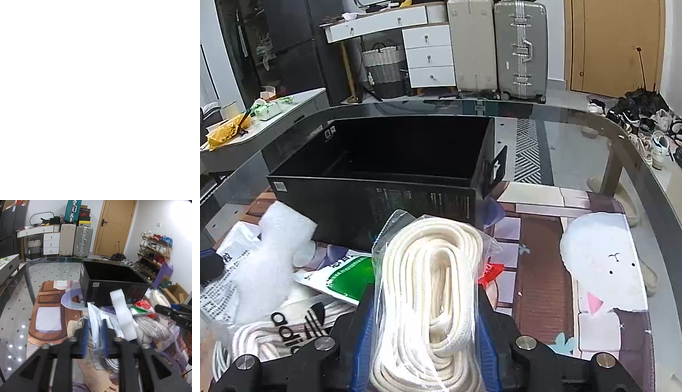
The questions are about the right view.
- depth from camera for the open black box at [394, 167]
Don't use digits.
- three hundred three millimetres
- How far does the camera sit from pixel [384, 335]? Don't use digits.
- ninety-three millimetres
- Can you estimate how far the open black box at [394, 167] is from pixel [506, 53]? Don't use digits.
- one thousand six hundred eighty-two millimetres
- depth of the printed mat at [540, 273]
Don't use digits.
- one hundred ninety millimetres
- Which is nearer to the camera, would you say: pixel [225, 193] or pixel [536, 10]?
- pixel [225, 193]
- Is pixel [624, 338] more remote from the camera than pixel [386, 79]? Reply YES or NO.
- NO
